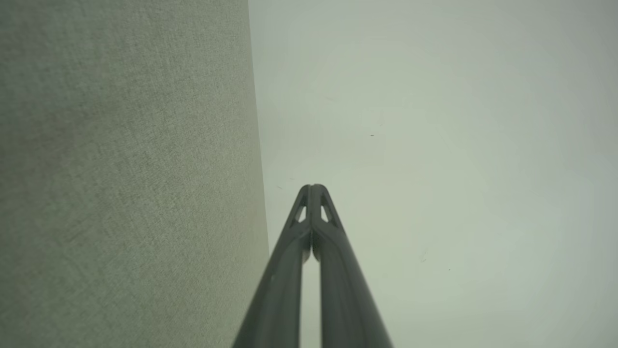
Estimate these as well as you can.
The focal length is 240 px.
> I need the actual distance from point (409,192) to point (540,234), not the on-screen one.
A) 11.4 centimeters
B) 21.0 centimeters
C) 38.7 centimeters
C
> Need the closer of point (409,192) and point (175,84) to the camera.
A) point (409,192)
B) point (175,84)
B
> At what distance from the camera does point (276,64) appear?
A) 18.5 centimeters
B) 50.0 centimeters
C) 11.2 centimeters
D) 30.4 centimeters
B
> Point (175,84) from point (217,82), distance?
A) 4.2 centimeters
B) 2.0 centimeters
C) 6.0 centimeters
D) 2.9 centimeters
C
